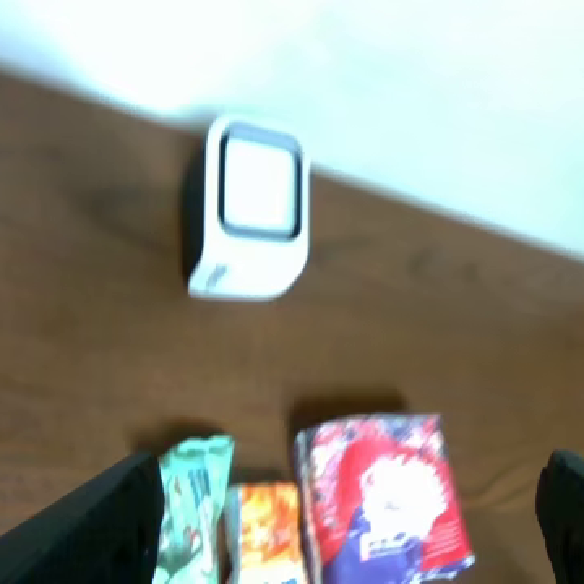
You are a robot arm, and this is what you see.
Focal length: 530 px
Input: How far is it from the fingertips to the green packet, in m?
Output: 0.270 m
